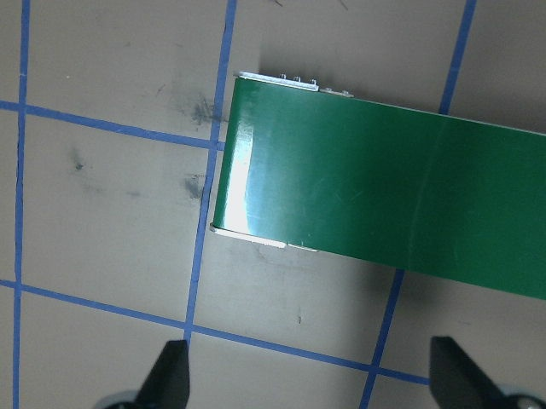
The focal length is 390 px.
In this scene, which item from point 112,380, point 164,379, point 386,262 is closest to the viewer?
point 164,379

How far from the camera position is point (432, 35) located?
0.406 metres

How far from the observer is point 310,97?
14.39 inches

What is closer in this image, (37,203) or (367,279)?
(367,279)

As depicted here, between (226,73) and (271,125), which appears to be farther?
(226,73)

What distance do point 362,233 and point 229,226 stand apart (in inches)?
5.18

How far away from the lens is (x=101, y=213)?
49.4 cm

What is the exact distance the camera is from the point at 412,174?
0.367 meters

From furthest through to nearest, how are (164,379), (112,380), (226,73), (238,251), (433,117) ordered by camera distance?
1. (112,380)
2. (238,251)
3. (226,73)
4. (433,117)
5. (164,379)

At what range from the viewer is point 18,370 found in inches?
22.09

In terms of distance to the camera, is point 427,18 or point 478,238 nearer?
point 478,238

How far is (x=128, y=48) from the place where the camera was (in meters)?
0.448

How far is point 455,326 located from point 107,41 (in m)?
0.524

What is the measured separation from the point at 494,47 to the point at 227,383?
50.6 cm

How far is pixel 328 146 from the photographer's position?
0.372 meters

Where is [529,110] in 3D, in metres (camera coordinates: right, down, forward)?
(0.262, -0.096, 0.409)

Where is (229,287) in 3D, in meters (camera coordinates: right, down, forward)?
(-0.061, 0.107, 0.493)

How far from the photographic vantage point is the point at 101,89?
0.462 m

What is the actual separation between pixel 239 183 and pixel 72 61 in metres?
0.258

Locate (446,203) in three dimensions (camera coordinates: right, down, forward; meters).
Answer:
(0.157, 0.001, 0.368)

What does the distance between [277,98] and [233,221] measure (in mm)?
129

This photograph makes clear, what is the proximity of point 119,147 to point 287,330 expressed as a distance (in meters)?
0.304

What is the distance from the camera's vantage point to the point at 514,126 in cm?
41.4
